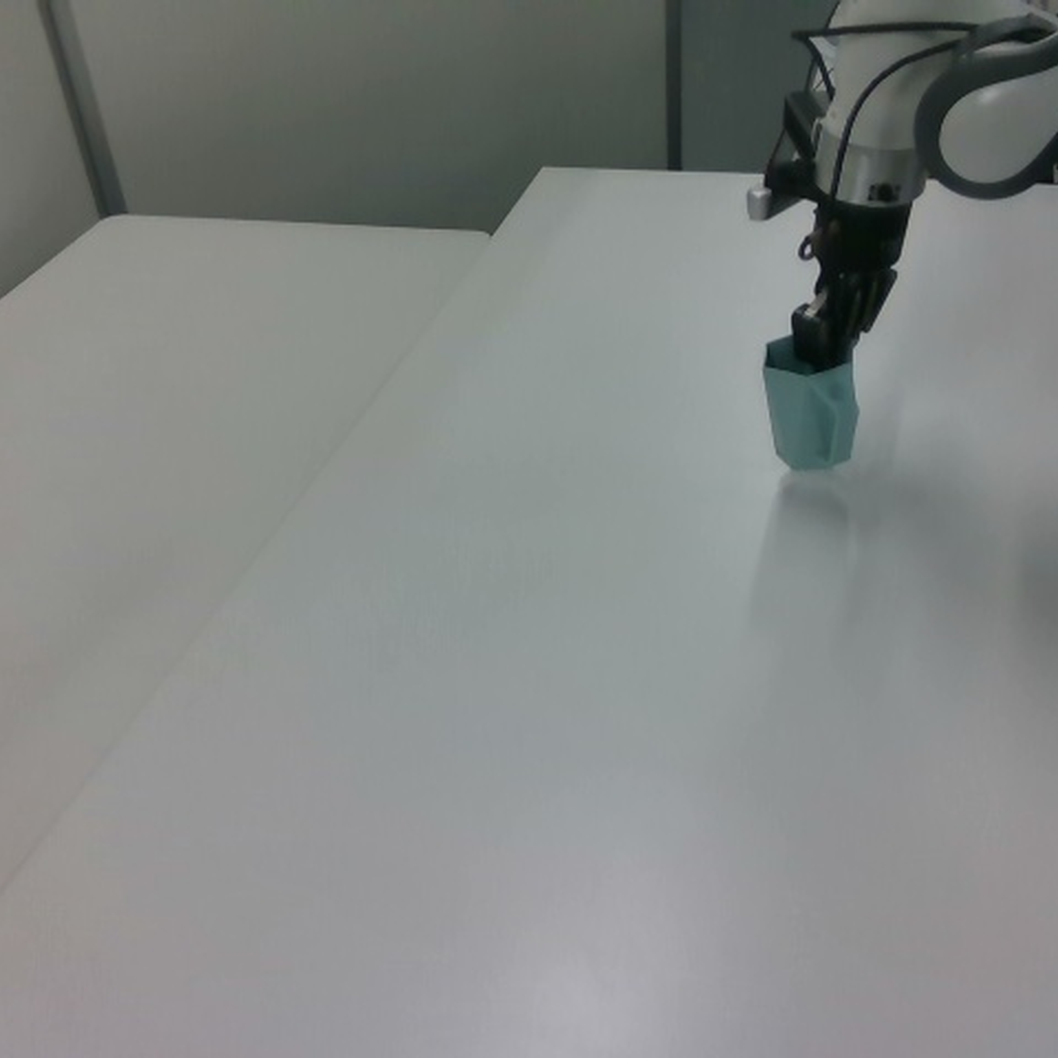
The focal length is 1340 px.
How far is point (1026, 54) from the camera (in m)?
0.904
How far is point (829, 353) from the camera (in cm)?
118.8
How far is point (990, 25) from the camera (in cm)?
98.2
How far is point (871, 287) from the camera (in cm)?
115.5
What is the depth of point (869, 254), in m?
1.103
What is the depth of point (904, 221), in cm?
110.0
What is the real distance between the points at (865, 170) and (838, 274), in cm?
9.6
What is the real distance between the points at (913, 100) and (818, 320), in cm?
19.0
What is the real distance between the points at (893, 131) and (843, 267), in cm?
12.4
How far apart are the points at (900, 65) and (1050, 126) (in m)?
0.137
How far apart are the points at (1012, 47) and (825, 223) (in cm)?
21.1
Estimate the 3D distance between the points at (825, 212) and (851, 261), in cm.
4.5
